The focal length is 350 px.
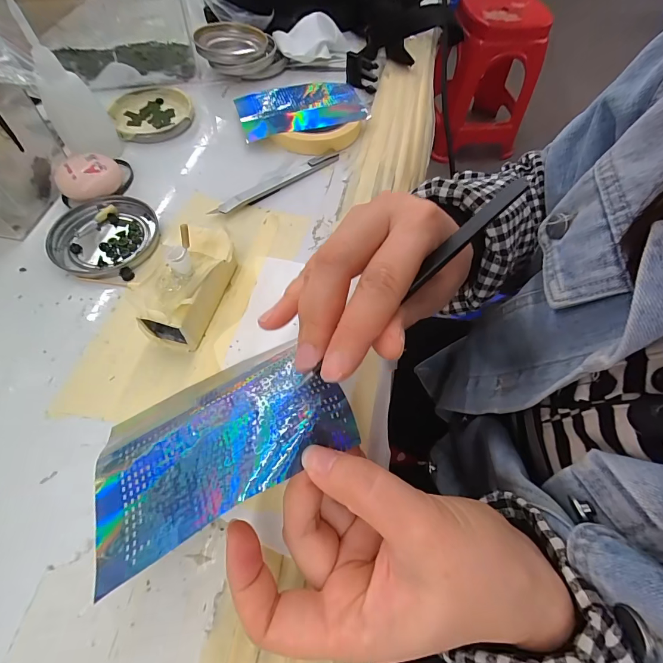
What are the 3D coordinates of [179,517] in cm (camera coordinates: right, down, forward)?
(-6.1, 7.5, 14.2)

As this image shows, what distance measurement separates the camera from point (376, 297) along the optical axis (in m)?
0.141

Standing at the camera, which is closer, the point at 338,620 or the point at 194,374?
the point at 338,620

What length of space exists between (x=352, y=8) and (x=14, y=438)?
54.0 cm

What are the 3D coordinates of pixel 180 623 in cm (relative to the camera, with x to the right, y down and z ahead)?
(-7.2, 14.0, 16.7)

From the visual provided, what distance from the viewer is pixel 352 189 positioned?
1.025 feet

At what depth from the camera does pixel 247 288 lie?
0.861 ft

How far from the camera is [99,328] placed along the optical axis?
0.794ft

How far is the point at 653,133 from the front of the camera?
0.181 m

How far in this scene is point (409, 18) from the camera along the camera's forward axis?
397 millimetres

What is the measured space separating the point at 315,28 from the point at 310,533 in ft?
1.666

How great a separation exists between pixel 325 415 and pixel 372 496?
4.4cm

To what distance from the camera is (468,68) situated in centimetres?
125.4

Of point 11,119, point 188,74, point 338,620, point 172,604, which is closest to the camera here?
point 338,620

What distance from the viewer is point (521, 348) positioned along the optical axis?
0.840 feet

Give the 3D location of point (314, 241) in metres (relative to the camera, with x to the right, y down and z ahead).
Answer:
(-0.014, -0.074, 0.287)

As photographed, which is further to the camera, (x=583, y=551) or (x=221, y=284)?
(x=221, y=284)

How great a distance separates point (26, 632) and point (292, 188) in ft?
1.075

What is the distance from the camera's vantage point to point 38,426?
0.687ft

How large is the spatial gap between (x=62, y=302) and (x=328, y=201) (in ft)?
0.722

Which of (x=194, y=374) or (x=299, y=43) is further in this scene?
(x=299, y=43)

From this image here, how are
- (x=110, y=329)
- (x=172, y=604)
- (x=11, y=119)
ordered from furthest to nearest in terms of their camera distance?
1. (x=11, y=119)
2. (x=110, y=329)
3. (x=172, y=604)

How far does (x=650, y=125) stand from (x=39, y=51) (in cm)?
40.2
